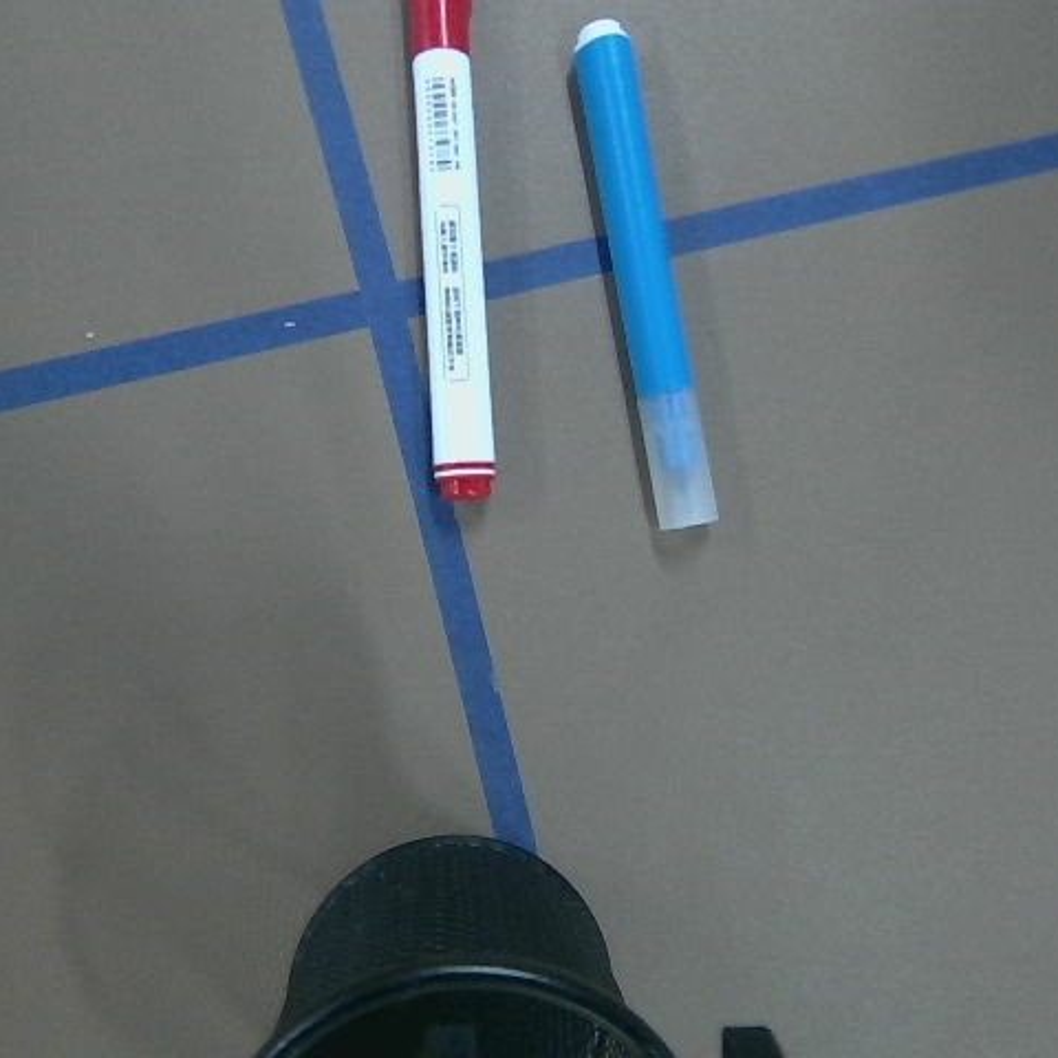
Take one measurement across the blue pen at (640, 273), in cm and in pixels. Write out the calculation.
True size ≈ 1.4 cm
Opposite edges: (613, 279), (667, 269)
Size in the image = √((667 − 613)² + (279 − 269)²) = 55 px
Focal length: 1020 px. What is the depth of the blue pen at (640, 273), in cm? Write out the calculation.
Distance from the camera = focal length × true size ÷ size in the image = 1020 × 1.4 ÷ 55 = 26.0 cm
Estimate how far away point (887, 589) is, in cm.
27.8
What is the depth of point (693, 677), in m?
0.272
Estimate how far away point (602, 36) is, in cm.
26.4
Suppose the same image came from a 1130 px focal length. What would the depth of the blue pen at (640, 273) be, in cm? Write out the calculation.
Distance from the camera = focal length × true size ÷ size in the image = 1130 × 1.4 ÷ 55 = 28.8 cm
